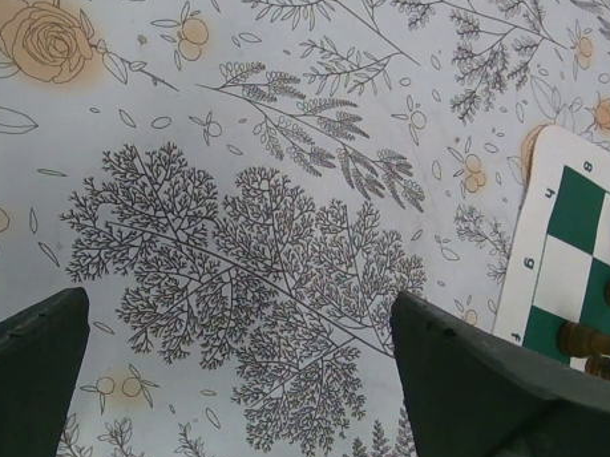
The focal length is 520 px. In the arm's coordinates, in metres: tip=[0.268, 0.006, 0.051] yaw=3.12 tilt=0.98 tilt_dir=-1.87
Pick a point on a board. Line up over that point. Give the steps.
Board: pixel (584, 197)
Going straight down, the gripper lands at: (191, 295)
Error right in the image ≈ 0.212 m
Error up in the image ≈ 0.050 m
Image right, in the arm's axes = (cos(yaw), sin(yaw)) = (cos(3.12), sin(3.12)) = (-1.000, 0.022)
Image up, in the arm's axes = (-sin(yaw), cos(yaw)) = (-0.022, -1.000)
Move = error right * image right + error up * image up = 0.212 * (-1.000, 0.022) + 0.050 * (-0.022, -1.000) = (-0.213, -0.045) m
Target = tip + move = (0.268, 0.006) + (-0.213, -0.045) = (0.055, -0.039) m
Length of the move = sqrt((-0.213)^2 + (-0.045)^2) = 0.218 m
Already lined up (within 0.02 m)? 0.218 >= 0.02, so no
